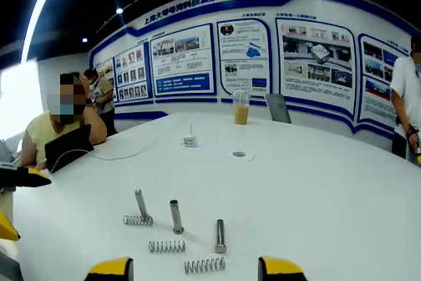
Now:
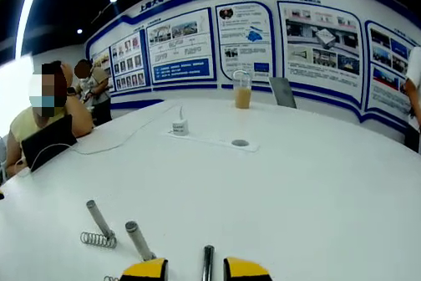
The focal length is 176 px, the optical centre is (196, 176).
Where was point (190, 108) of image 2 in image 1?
[195, 123]
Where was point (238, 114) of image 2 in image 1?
[238, 130]
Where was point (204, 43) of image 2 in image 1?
[205, 58]
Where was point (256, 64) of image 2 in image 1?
[254, 80]
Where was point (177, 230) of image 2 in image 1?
[197, 212]
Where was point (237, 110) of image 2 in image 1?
[237, 126]
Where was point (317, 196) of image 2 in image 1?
[296, 191]
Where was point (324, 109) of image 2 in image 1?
[318, 121]
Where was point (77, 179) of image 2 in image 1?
[105, 179]
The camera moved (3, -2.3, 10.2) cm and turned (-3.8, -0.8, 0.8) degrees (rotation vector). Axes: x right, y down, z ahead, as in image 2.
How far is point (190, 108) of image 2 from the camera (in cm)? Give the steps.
Same point in image 1: (195, 123)
Lens distortion: small
Without the rotation = (195, 123) rotated by (3.8, 0.8, -0.8) degrees = (197, 110)
Disparity in x = 197 - 190 = 7 px, too small to triangulate
Estimated depth ~ 79.8 cm
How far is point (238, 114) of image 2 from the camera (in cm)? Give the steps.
Same point in image 1: (238, 130)
Lens distortion: small
Without the rotation = (238, 130) rotated by (3.8, 0.8, -0.8) degrees = (241, 116)
Disparity in x = 241 - 238 = 3 px, too small to triangulate
Estimated depth ~ 63.7 cm
